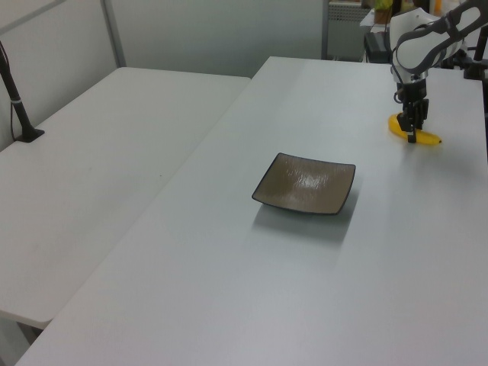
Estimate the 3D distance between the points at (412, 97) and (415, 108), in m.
0.041
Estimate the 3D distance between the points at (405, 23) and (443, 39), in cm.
16.6
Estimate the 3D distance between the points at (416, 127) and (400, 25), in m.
0.311
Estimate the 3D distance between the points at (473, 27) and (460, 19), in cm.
3.3
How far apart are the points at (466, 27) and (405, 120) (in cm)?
32.5
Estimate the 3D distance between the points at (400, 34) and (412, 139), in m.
0.298
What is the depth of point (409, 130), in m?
1.289
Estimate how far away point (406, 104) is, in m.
1.270
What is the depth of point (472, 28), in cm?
98.0
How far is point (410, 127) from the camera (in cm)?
128.6
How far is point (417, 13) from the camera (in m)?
1.156
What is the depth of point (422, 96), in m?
1.255
